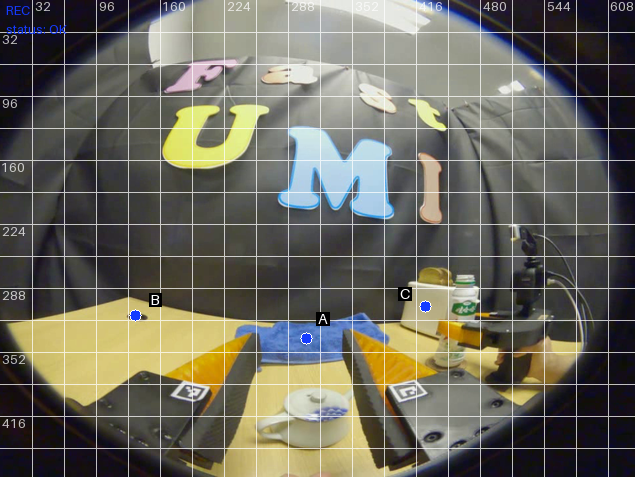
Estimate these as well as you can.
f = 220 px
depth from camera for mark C approx. 53.2cm
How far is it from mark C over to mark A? approx. 36.2cm
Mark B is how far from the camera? approx. 37.2cm
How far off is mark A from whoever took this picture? approx. 41.8cm
